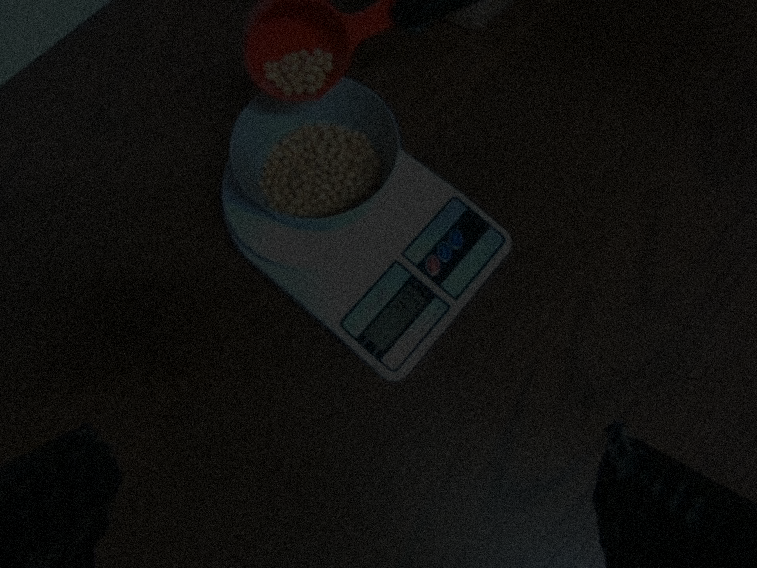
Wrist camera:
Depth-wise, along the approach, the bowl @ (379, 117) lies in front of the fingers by 13 inches.
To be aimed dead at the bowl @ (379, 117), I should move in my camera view up.
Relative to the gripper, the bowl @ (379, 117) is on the right.
